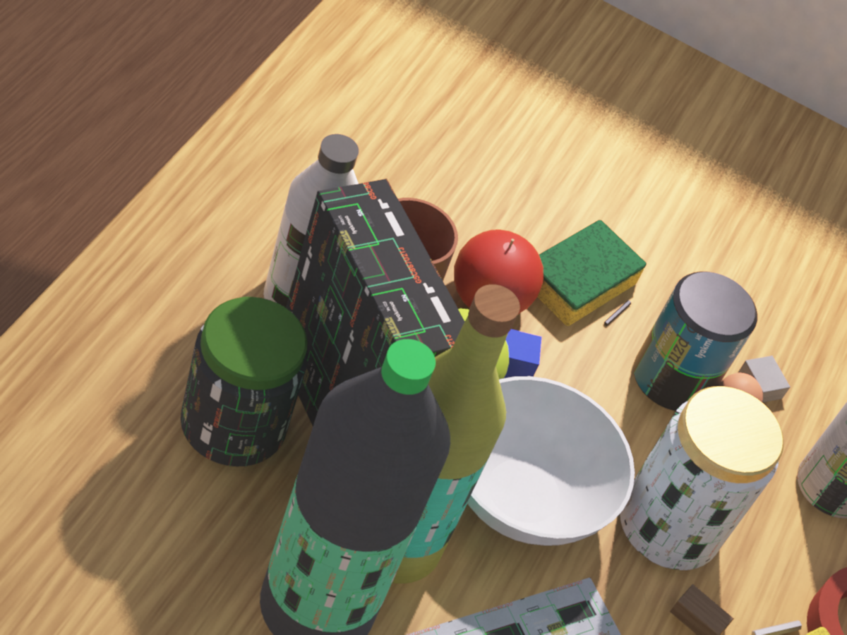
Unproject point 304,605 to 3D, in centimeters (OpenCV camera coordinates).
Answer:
(-8.3, 20.1, 114.7)

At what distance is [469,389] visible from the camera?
1088mm

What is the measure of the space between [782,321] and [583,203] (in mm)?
215

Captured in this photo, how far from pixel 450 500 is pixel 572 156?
1.724 feet

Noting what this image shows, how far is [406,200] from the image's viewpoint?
4.577 feet

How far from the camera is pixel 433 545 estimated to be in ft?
3.98

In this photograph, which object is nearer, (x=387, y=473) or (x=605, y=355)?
(x=387, y=473)

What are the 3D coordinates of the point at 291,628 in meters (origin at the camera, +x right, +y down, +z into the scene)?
(-0.095, 0.223, 1.177)

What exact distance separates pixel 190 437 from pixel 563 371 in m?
0.34

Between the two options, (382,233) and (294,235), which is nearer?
(382,233)

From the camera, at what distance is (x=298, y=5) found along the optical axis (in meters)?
2.91

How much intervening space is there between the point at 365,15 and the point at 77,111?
1104mm

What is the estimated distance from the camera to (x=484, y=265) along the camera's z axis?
4.551ft

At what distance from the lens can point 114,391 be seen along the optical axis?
1299 mm

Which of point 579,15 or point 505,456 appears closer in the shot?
point 505,456

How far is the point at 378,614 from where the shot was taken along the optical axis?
1.23 m

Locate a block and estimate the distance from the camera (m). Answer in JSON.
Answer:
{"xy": [523, 353], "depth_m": 1.381}

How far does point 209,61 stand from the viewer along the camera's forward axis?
109.09 inches
